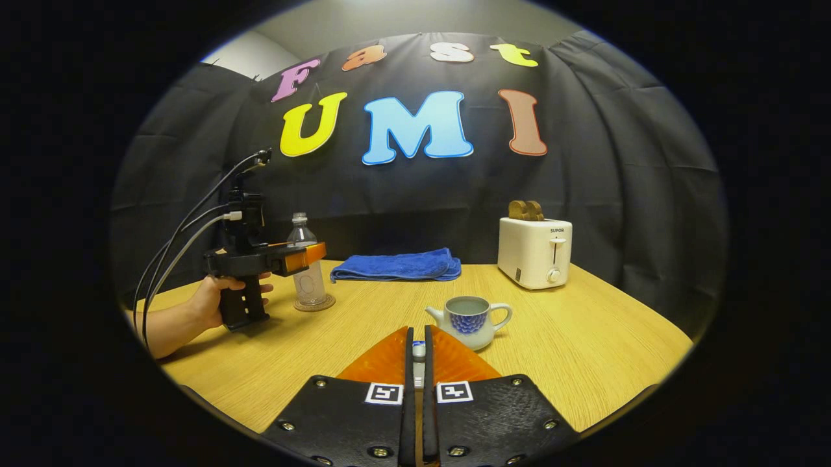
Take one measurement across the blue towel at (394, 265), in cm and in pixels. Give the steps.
Actual size ~ 34.5 cm
Edges: (337, 266), (460, 264)
Apparent size = sqrt((460 - 337)**2 + (266 - 264)**2) = 123 px
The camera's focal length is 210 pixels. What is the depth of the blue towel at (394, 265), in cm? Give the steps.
Depth = focal length * actual size / apparent size = 210 * 34.5 / 123 = 58.9 cm
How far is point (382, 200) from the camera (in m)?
0.639
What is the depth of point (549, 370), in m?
0.151
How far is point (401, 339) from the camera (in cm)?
11.6
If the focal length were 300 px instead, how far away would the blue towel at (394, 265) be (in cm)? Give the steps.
Depth = focal length * actual size / apparent size = 300 * 34.5 / 123 = 84.1 cm
